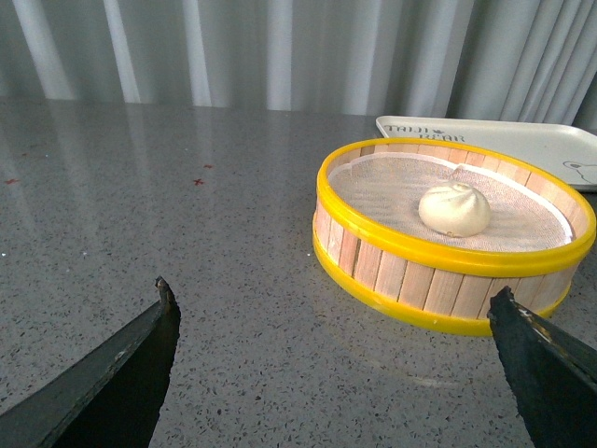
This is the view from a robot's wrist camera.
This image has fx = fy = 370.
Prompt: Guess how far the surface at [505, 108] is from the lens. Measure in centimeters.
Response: approximately 71.5 cm

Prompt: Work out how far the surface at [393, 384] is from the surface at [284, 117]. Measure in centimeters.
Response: approximately 58.1 cm

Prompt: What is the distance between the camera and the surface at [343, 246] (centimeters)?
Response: approximately 27.7 cm

